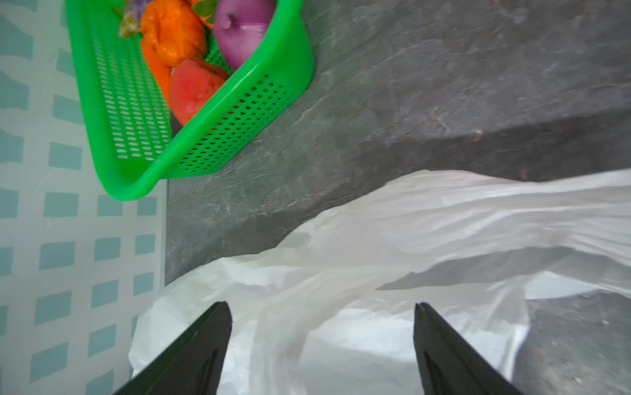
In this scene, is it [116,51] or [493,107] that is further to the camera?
[116,51]

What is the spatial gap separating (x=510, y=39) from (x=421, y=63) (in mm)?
61

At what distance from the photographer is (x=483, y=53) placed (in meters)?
0.173

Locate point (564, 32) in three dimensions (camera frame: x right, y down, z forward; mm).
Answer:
(171, -103, 154)

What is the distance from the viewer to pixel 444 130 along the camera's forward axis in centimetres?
18.1

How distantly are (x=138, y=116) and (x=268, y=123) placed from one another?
0.564 ft

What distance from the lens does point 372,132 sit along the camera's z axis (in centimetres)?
20.6

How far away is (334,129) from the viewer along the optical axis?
222 millimetres

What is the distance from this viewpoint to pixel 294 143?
0.241m

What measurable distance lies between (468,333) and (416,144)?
130 mm

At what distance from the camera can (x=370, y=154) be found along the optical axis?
0.205 metres

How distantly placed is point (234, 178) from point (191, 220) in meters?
0.092

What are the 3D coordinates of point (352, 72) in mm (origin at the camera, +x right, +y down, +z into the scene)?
(33, -109, 217)

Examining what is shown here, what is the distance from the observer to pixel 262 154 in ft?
0.847

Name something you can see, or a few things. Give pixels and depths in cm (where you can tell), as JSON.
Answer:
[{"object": "green basket", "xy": [239, 119], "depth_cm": 20.5}, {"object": "white plastic bag", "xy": [409, 239]}]

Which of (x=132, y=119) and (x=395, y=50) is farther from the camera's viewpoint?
(x=132, y=119)

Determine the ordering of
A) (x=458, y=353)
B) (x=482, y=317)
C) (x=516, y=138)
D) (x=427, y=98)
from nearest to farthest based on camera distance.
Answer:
(x=458, y=353)
(x=482, y=317)
(x=516, y=138)
(x=427, y=98)

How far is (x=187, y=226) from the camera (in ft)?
1.003
